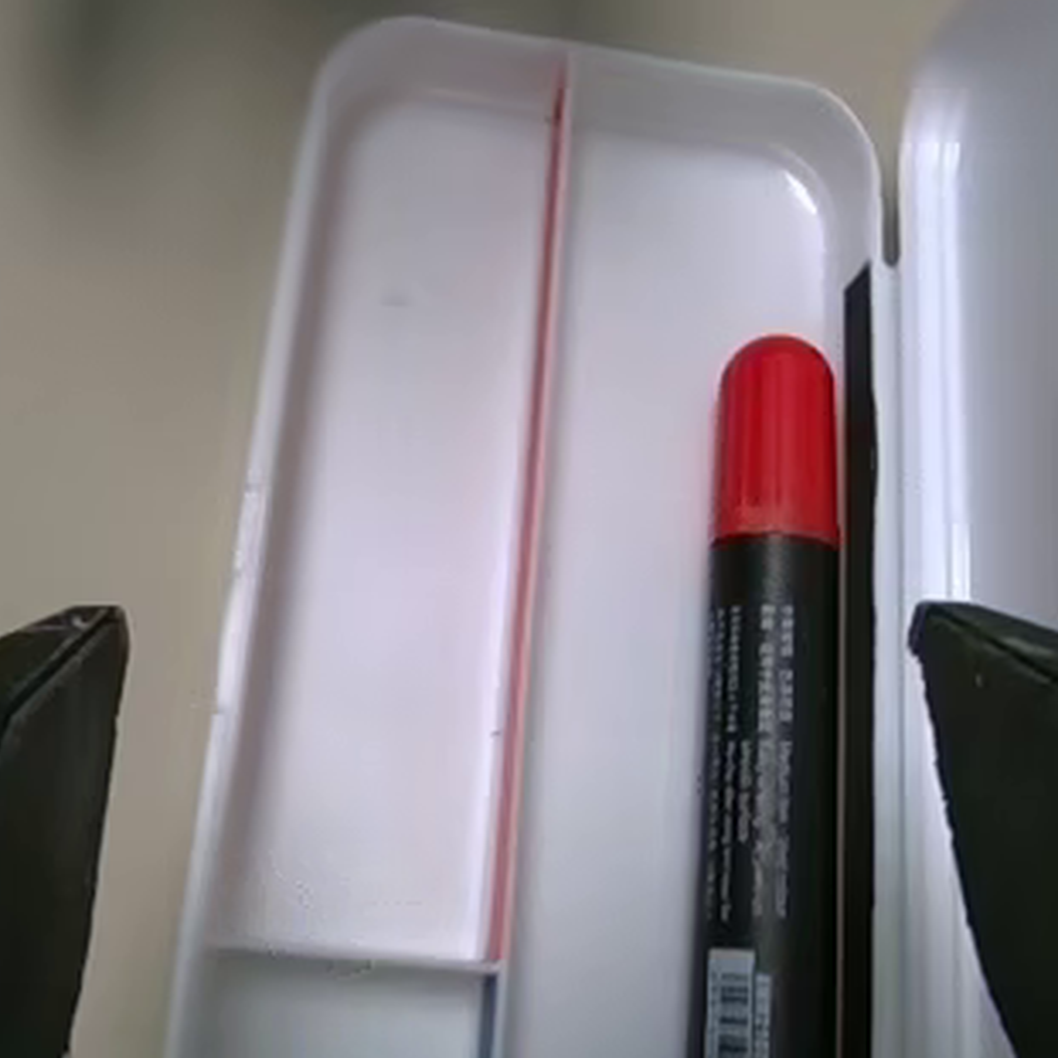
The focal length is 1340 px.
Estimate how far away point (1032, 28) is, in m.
0.18
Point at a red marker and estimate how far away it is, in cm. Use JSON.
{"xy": [763, 961], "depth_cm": 16.4}
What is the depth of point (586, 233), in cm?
20.5
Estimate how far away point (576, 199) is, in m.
0.21
